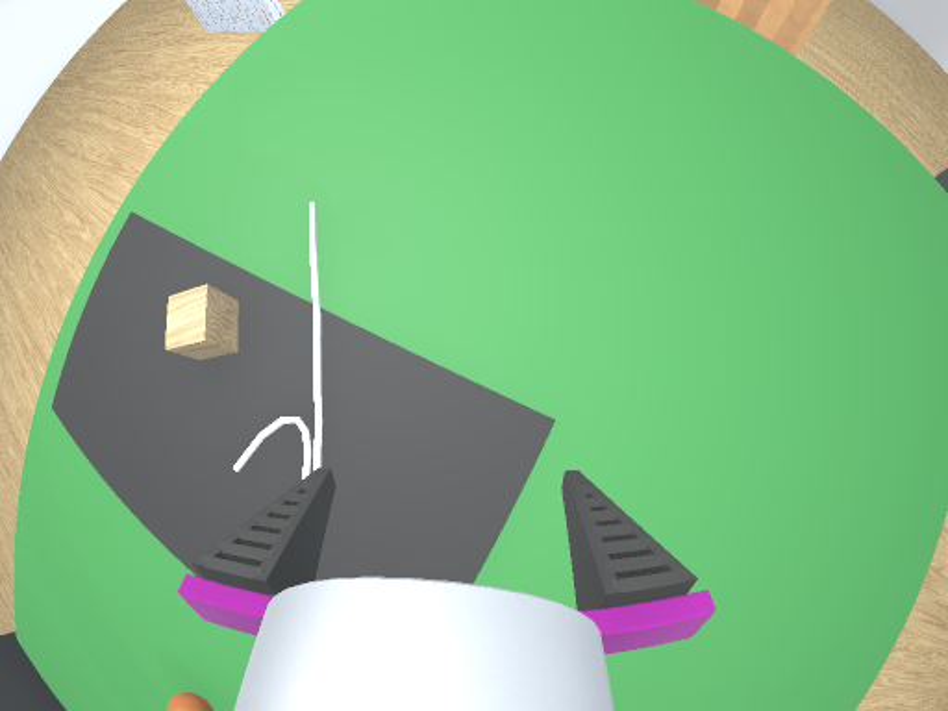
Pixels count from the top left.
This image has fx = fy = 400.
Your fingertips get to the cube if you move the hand 0.150 m to the left, 0.004 m up and 0.103 m forward.
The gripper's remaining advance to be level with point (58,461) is 0.071 m.
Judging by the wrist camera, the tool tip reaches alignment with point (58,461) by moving down.
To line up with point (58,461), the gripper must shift left.
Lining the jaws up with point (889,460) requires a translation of 0.331 m to the right and 0.079 m down.
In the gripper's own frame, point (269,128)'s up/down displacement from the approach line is 0.119 m up.
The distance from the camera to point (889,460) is 0.187 m.
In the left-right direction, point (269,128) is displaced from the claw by 0.162 m to the left.
